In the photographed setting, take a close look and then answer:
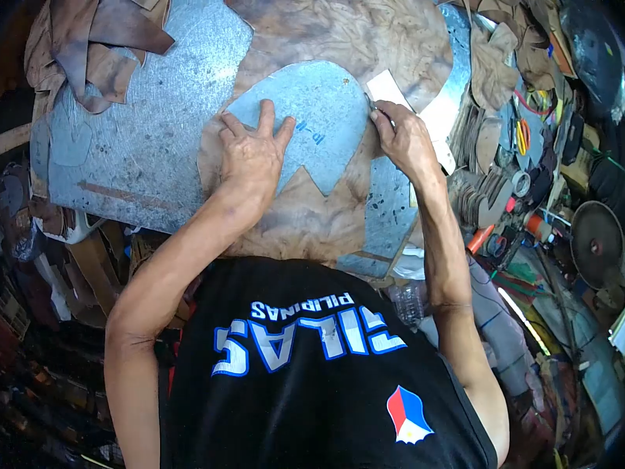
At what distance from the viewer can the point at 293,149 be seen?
0.36 m

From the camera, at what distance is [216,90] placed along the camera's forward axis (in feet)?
0.94

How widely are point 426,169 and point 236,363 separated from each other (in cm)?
31.4

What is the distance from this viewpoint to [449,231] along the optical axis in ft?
0.98

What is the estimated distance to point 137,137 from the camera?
11.14 inches

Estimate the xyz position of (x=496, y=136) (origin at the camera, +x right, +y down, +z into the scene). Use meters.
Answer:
(0.411, -0.218, 0.385)

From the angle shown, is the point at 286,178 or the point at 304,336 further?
the point at 286,178

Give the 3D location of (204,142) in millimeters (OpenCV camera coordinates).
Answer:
(-162, -138, 318)

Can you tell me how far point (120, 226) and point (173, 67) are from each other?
142.7 centimetres

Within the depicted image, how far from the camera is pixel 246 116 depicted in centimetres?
31.3

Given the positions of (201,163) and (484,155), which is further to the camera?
(484,155)

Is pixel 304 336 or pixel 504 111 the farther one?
pixel 504 111

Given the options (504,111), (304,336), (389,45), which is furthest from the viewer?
(504,111)

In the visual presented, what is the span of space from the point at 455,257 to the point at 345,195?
0.21 metres

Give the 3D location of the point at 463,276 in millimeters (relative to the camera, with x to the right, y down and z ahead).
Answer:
(229, 63, 309)

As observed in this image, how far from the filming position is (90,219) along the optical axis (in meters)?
0.61

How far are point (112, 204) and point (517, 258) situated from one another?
4.456ft

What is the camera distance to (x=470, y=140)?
1.343 feet

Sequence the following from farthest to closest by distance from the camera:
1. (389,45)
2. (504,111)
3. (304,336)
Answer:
1. (504,111)
2. (389,45)
3. (304,336)

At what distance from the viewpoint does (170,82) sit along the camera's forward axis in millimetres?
257

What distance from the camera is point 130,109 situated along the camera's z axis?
256 mm

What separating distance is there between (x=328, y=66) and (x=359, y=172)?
18.3 cm

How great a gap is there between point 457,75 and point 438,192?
0.29 m
